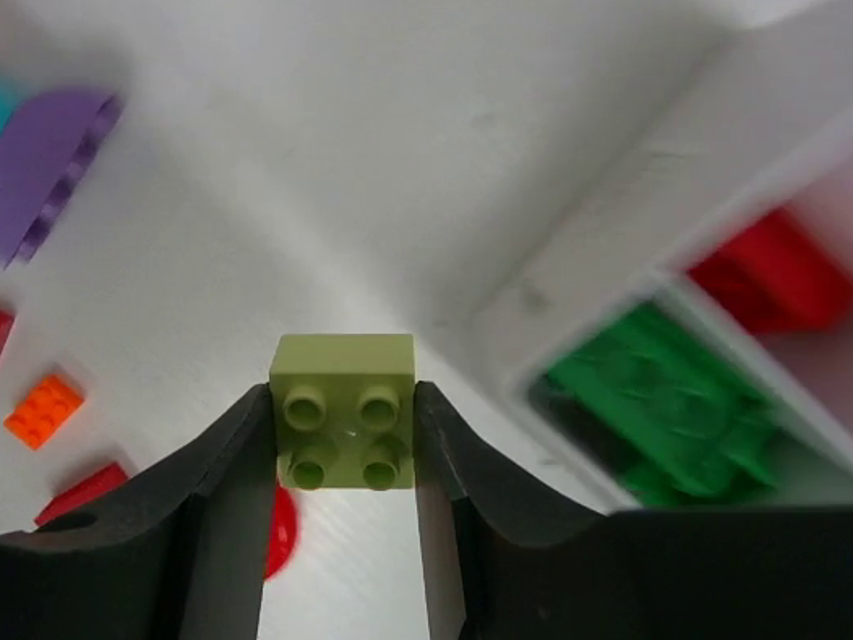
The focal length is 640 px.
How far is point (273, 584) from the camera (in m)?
0.260
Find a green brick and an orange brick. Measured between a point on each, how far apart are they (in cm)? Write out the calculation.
Green brick: at (342, 386), depth ≈ 14.1 cm
Orange brick: at (51, 402), depth ≈ 23.2 cm
Gap across the image ≈ 11.1 cm
Depth gap = 23.2 - 14.1 = 9.1 cm
Straight-line distance = √(gap across the image² + depth gap²) = √(11.1² + 9.1²) = 14.4 cm
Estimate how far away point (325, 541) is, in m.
0.256
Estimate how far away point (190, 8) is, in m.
0.210
